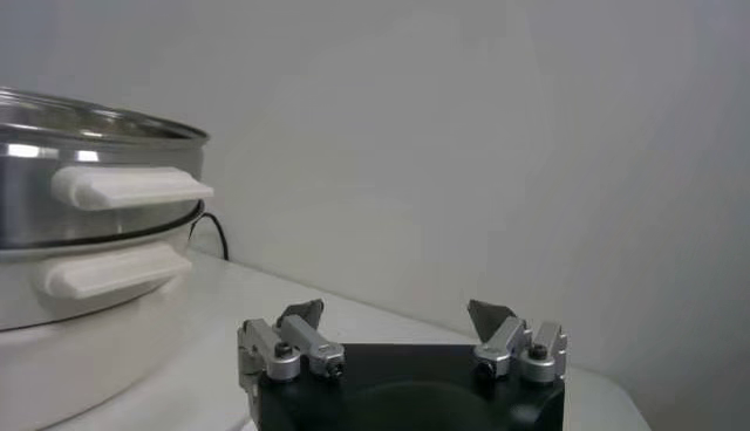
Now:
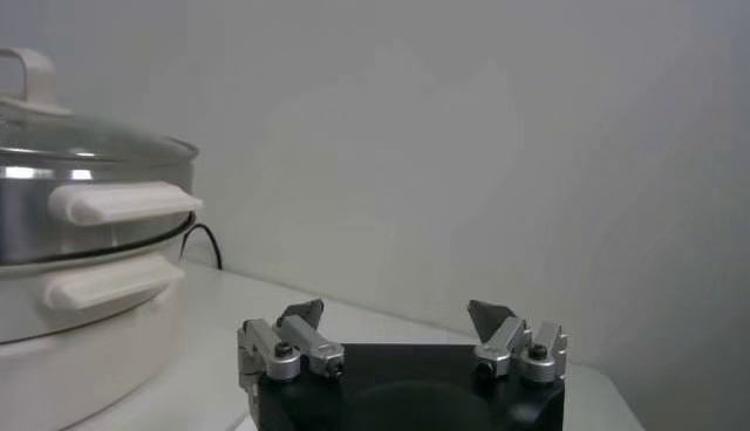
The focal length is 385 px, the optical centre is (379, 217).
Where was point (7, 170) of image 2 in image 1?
[10, 147]
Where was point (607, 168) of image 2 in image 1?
[633, 170]
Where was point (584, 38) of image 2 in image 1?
[615, 33]
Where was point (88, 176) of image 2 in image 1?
[94, 158]
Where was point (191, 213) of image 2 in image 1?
[200, 202]
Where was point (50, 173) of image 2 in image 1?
[55, 153]
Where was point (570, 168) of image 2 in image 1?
[593, 169]
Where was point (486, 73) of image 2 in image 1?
[510, 67]
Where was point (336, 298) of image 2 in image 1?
[343, 294]
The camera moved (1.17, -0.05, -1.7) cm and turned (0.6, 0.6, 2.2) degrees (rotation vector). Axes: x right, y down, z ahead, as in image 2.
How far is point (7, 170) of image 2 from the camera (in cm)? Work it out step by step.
Same point in image 1: (10, 147)
Lens distortion: small
With the camera's turn undone = (10, 147) rotated by (-0.6, -0.6, -2.2) degrees = (0, 165)
Disparity in x = 0 - 7 = -7 px, too small to triangulate
Depth: about 22.7 cm
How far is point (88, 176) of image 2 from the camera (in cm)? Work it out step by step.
Same point in image 1: (94, 158)
Lens distortion: small
With the camera's turn undone = (94, 158) rotated by (-0.6, -0.6, -2.2) degrees = (86, 173)
Disparity in y = 173 - 176 = -3 px, too small to triangulate
Depth: about 25.8 cm
